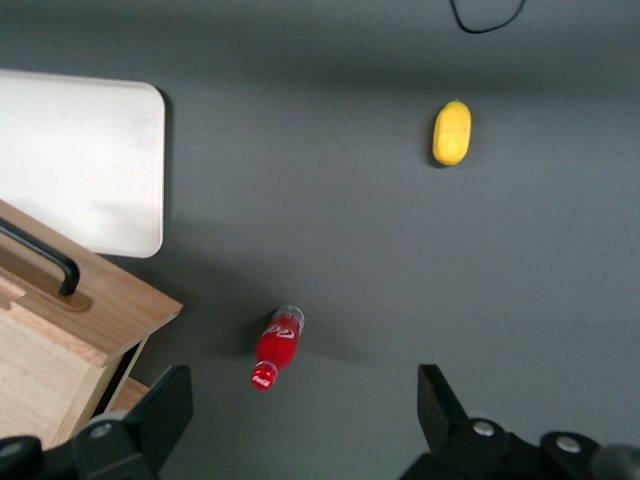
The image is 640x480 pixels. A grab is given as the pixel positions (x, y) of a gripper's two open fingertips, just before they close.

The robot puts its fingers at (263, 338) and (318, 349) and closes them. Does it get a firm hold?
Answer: No

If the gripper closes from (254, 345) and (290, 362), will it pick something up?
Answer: No

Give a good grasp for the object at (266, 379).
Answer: [[248, 361], [285, 375]]

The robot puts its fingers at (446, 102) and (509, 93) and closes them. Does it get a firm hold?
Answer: No

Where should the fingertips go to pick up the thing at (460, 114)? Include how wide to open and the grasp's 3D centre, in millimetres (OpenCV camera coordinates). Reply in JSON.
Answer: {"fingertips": [[426, 132], [471, 136]], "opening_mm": 65, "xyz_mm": [178, -152, 552]}

